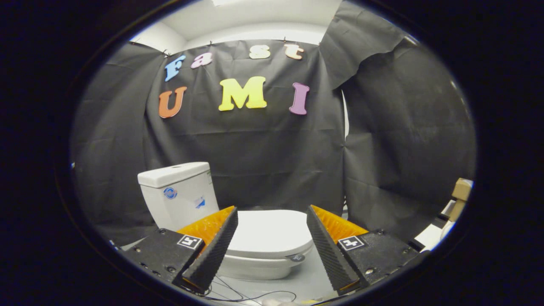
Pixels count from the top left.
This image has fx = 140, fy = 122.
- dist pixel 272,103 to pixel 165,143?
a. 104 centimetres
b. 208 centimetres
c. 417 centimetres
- a
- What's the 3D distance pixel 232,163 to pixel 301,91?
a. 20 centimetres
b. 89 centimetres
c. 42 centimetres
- b
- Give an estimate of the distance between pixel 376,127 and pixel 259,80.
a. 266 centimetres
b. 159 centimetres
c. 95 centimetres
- c
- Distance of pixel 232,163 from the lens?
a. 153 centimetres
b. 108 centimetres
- b
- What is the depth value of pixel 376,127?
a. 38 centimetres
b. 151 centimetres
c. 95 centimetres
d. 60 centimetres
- d
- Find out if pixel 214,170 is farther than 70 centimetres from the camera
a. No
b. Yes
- b
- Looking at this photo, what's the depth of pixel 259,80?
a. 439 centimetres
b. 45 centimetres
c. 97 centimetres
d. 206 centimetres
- c
